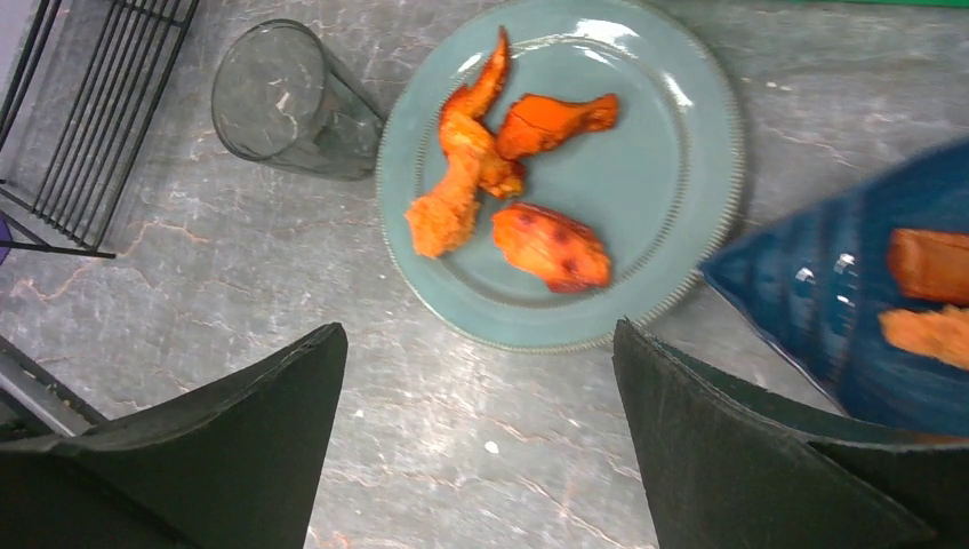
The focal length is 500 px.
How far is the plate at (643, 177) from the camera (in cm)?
30.1
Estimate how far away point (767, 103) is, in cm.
27.4
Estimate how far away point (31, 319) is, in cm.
47.5
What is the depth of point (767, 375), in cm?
26.3
